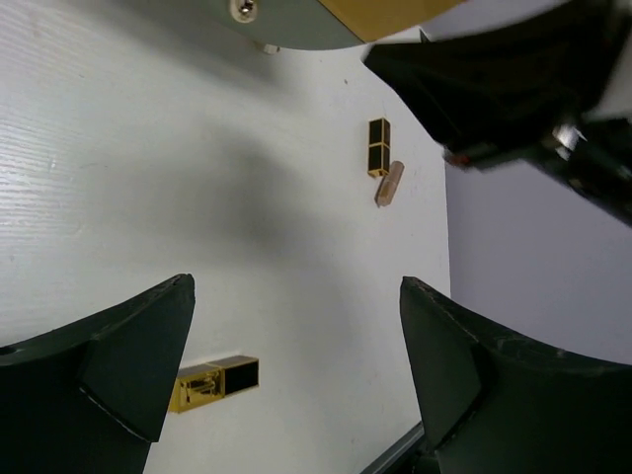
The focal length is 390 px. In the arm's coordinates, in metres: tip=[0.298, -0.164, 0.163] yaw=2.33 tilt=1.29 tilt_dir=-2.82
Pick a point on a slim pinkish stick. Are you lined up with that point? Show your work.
Slim pinkish stick: pixel (389, 184)
Going straight down, the gripper lands at: (101, 291)
Gap right in the picture: about 0.366 m
Gap up in the picture: about 0.159 m
Picture right, in the arm's axes = (cos(yaw), sin(yaw)) = (cos(2.33), sin(2.33)) = (-0.688, 0.725)
Picture up, in the arm's axes = (-sin(yaw), cos(yaw)) = (-0.725, -0.688)
Move = gap right * picture right + gap up * picture up = 0.366 * (-0.688, 0.725) + 0.159 * (-0.725, -0.688) = (-0.367, 0.156) m
Goal = tip + move = (0.298, -0.164) + (-0.367, 0.156) = (-0.069, -0.008) m
Distance to move = sqrt((-0.367)^2 + 0.156^2) = 0.399 m
Lined up (within 0.02 m)? 0.399 >= 0.02, so no
